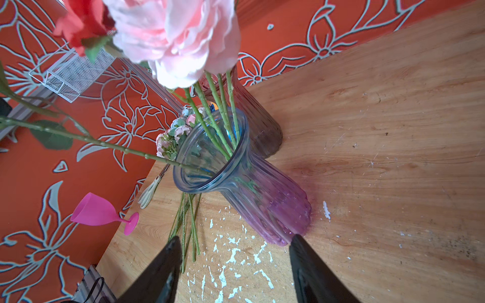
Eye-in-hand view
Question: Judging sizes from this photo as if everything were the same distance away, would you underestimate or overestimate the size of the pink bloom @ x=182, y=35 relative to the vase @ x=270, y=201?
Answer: Overestimate.

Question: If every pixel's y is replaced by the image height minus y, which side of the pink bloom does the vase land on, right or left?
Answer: Right.

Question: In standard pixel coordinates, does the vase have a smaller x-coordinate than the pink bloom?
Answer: No.

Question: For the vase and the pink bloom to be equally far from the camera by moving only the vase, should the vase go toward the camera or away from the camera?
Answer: Toward the camera.

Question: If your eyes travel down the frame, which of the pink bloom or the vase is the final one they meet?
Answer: The vase.

